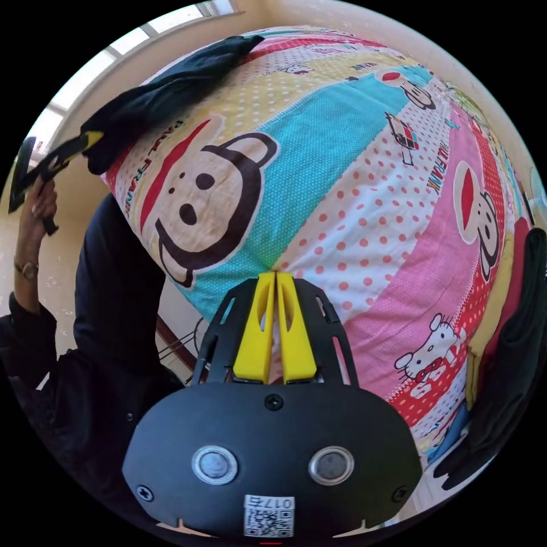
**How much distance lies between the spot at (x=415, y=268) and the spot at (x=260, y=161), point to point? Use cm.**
19.4 centimeters

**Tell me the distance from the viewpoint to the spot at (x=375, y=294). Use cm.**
13.1 centimeters

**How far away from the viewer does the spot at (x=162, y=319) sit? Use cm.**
78.9 centimeters

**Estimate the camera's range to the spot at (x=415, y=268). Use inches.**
4.9 inches

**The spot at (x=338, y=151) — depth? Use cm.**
13.4 centimeters

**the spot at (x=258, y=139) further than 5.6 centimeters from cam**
yes

